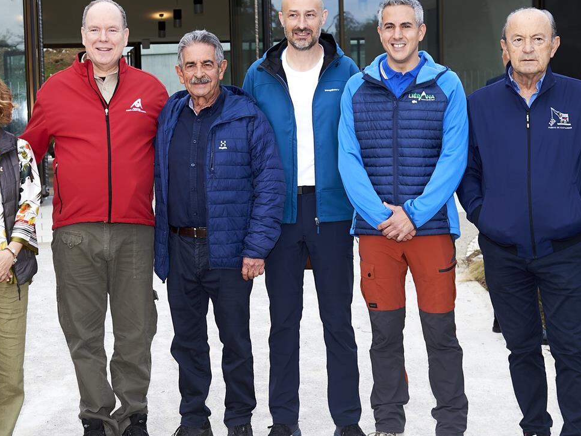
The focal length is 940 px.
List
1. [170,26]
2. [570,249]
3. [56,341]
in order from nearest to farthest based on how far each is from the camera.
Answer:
[570,249], [56,341], [170,26]

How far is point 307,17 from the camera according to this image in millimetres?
4533

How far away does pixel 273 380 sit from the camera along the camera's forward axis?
4746mm

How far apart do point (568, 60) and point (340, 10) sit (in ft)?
10.7

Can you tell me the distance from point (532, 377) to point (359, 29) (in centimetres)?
997

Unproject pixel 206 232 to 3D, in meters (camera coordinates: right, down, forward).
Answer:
(-0.40, 0.07, 4.54)

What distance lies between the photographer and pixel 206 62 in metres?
4.47

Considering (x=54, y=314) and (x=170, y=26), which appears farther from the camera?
(x=170, y=26)

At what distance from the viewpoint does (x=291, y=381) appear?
188 inches

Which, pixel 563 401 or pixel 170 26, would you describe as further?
pixel 170 26

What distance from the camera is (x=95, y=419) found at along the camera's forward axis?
4666 millimetres

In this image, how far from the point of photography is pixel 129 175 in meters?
4.53

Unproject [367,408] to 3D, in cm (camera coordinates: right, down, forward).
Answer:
(44, 108, 542)

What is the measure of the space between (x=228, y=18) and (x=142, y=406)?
418 inches

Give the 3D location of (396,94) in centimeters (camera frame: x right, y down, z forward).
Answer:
(49, -57, 443)

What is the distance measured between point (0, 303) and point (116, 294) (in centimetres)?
57

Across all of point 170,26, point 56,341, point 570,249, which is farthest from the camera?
point 170,26

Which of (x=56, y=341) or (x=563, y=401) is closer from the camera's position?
(x=563, y=401)

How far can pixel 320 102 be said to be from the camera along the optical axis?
4.65 meters

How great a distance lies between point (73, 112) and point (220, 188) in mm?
807

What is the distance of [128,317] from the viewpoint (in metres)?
4.64

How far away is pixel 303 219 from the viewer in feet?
15.2

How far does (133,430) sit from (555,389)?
7.87 ft
